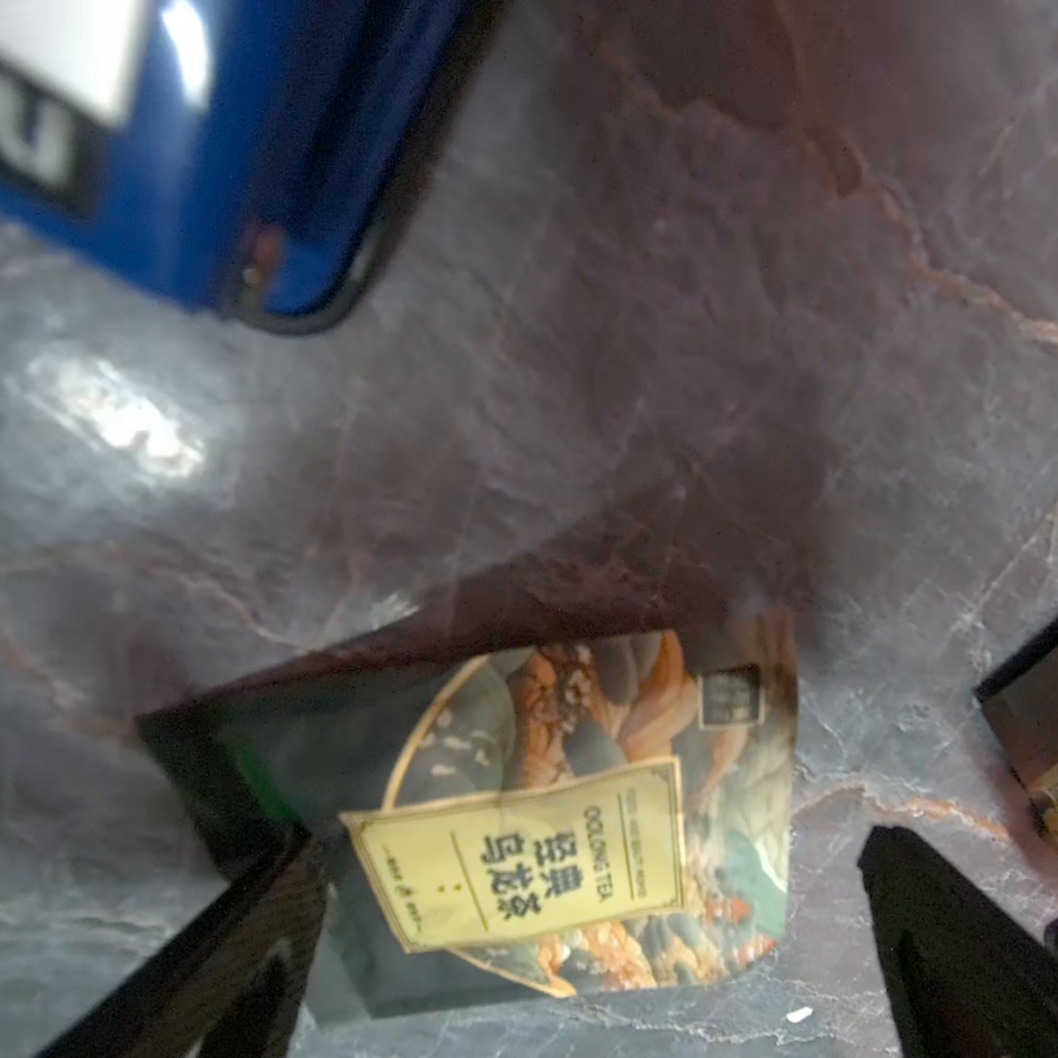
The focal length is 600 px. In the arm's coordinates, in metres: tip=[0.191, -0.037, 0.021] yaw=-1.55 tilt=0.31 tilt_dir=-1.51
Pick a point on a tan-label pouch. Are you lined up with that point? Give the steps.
Tan-label pouch: pixel (517, 815)
Going straight down, the gripper lands at: (588, 835)
Gap right in the picture ≈ -0.012 m
Gap up in the picture ≈ 0.008 m
Picture right, in the arm's axes = (cos(yaw), sin(yaw)) = (cos(-1.55), sin(-1.55)) = (0.021, -1.000)
Picture up, in the arm's axes = (-sin(yaw), cos(yaw)) = (1.000, 0.021)
Move = gap right · picture right + gap up · picture up = -0.012 · (0.021, -1.000) + 0.008 · (1.000, 0.021) = (0.008, 0.012) m
Target = tip + move = (0.191, -0.037) + (0.008, 0.012) = (0.199, -0.025) m
Length of the move = √(0.008² + 0.012²) = 0.014 m
Lined up (within 0.02 m)? 0.014 < 0.02, so yes
